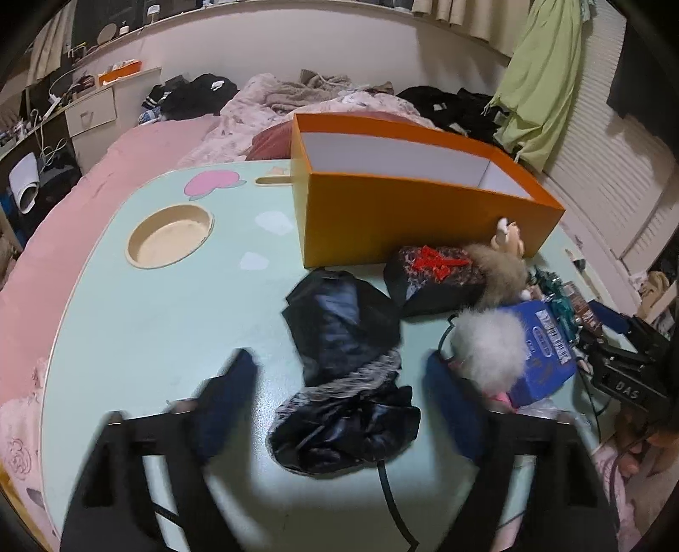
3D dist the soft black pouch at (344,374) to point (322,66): 50.5 inches.
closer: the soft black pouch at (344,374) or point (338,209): The soft black pouch at (344,374).
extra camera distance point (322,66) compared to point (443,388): 30.2 inches.
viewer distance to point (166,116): 31.4 inches.
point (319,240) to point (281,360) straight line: 2.8 inches.
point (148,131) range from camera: 28.5 inches.
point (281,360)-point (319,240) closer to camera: Point (281,360).
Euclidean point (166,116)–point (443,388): 53.4 inches.
